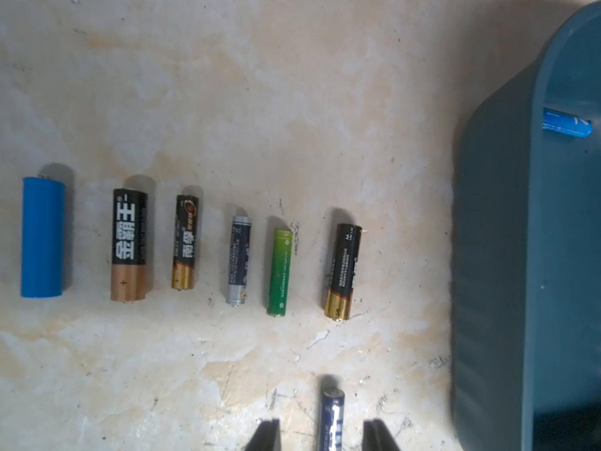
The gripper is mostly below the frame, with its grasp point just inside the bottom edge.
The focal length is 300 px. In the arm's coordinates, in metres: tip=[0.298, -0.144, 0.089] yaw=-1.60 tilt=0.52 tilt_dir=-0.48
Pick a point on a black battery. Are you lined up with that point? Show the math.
Black battery: at (332, 394)
Where the gripper would land: (297, 359)
Error right in the image ≈ 0.019 m
Error up in the image ≈ -0.017 m
Image right, in the arm's axes = (cos(yaw), sin(yaw)) = (cos(-1.60), sin(-1.60)) = (-0.029, -1.000)
Image up, in the arm's axes = (-sin(yaw), cos(yaw)) = (1.000, -0.029)
Move = error right × image right + error up × image up = 0.019 × (-0.029, -1.000) + (-0.017) × (1.000, -0.029) = (-0.018, -0.019) m
Goal = tip + move = (0.298, -0.144) + (-0.018, -0.019) = (0.280, -0.163) m
Distance to move = √((-0.018)² + (-0.019)²) = 0.026 m
Lined up (within 0.02 m)? 0.026 ≥ 0.02, so no
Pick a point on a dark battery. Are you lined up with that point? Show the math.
Dark battery: at (185, 202)
Where the gripper would land: (297, 359)
Error right in the image ≈ -0.054 m
Error up in the image ≈ 0.078 m
Image right, in the arm's axes = (cos(yaw), sin(yaw)) = (cos(-1.60), sin(-1.60)) = (-0.029, -1.000)
Image up, in the arm's axes = (-sin(yaw), cos(yaw)) = (1.000, -0.029)
Move = error right × image right + error up × image up = -0.054 × (-0.029, -1.000) + 0.078 × (1.000, -0.029) = (0.080, 0.052) m
Goal = tip + move = (0.298, -0.144) + (0.080, 0.052) = (0.378, -0.092) m
Distance to move = √(0.080² + 0.052²) = 0.095 m
Lined up (within 0.02 m)? 0.095 ≥ 0.02, so no
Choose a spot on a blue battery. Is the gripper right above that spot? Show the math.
Blue battery: at (42, 190)
Where the gripper would land: (297, 359)
Error right in the image ≈ -0.111 m
Error up in the image ≈ 0.080 m
Image right, in the arm's axes = (cos(yaw), sin(yaw)) = (cos(-1.60), sin(-1.60)) = (-0.029, -1.000)
Image up, in the arm's axes = (-sin(yaw), cos(yaw)) = (1.000, -0.029)
Move = error right × image right + error up × image up = -0.111 × (-0.029, -1.000) + 0.080 × (1.000, -0.029) = (0.083, 0.109) m
Goal = tip + move = (0.298, -0.144) + (0.083, 0.109) = (0.381, -0.035) m
Distance to move = √(0.083² + 0.109²) = 0.137 m
Lined up (within 0.02 m)? 0.137 ≥ 0.02, so no
